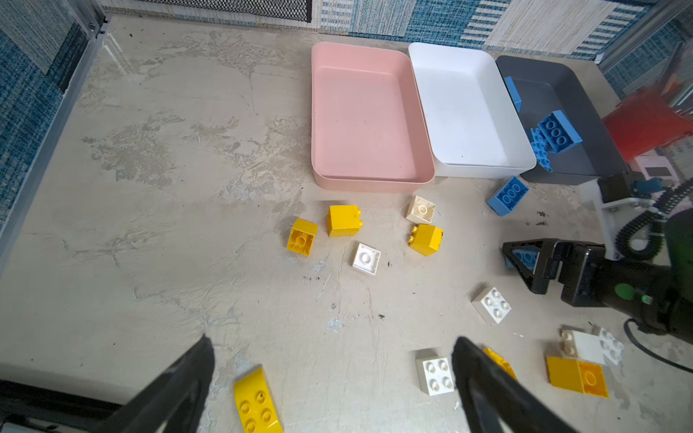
Q: Cropping away the upper part of the picture bit by bit, which of the blue lego near (506, 197) or the yellow brick near (253, 402) is the last to remain?
(A) the yellow brick
(B) the blue lego
A: A
Q: Tapping the yellow brick near (253, 402) on its left side as the camera sees it: will that move the yellow brick near (253, 402) away from the blue lego near (506, 197)?
(A) no
(B) yes
A: A
Q: If the picture were reflected across its vertical centre line, is the yellow brick near (253, 402) then to the left or right of the blue lego near (506, 197)?
(A) right
(B) left
A: A
Q: Suppose someone stood far beyond both objects, looking straight back toward the camera. Which would be nearer to them, the blue lego near (506, 197) or the yellow brick near (253, 402)?
(A) the blue lego
(B) the yellow brick
A: A
